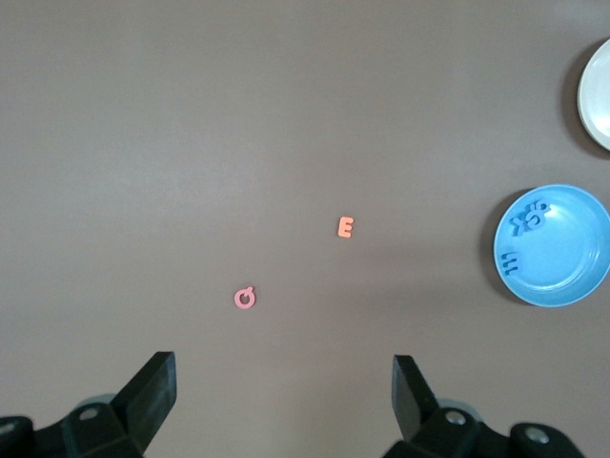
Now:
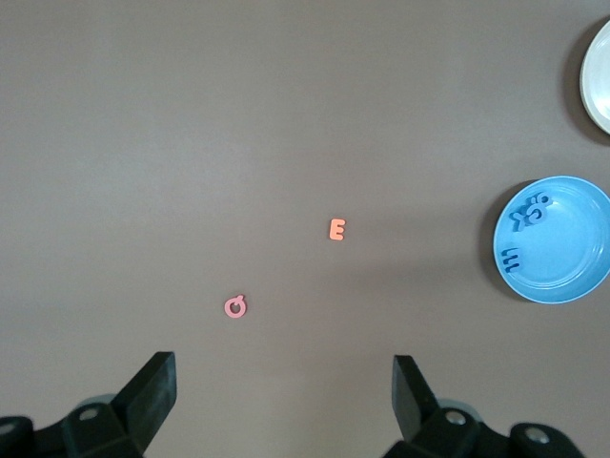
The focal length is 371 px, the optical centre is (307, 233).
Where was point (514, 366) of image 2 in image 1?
[511, 368]
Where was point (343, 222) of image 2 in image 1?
[351, 221]
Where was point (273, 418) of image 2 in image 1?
[275, 409]
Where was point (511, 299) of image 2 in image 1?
[510, 301]
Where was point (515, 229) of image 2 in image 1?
[514, 234]
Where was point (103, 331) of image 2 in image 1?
[116, 317]
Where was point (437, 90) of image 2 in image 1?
[444, 100]
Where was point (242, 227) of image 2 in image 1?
[255, 221]
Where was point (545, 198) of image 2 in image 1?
[544, 206]
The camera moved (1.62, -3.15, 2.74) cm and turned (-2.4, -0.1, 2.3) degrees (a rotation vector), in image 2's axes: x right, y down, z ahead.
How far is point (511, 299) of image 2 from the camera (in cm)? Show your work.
Same point in image 1: (510, 301)
Lens distortion: small
Without the rotation = (510, 301) rotated by (2.4, 0.1, -2.3) degrees = (512, 277)
Parallax in y = 277 - 299 = -22 px
Pixels from centre = 277 - 233 = 44 px
Depth = (focal length * move down - pixels from centre * move ahead) / parallax = (371 * (-3.15) - 44 * 2.74) / (-22) = (-1168.65 - 120.56) / (-22) = -1289.21 / (-22) = 58.6 cm
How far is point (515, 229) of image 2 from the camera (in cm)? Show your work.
Same point in image 1: (514, 234)
Lens distortion: small
Without the rotation = (514, 234) rotated by (2.4, 0.1, -2.3) degrees = (515, 210)
Parallax in y = 210 - 229 = -19 px
Pixels from centre = 210 - 233 = -23 px
Depth = (focal length * move down - pixels from centre * move ahead) / parallax = (371 * (-3.15) - (-23) * 2.74) / (-19) = (-1168.65 - (-63.02)) / (-19) = -1105.63 / (-19) = 58.2 cm
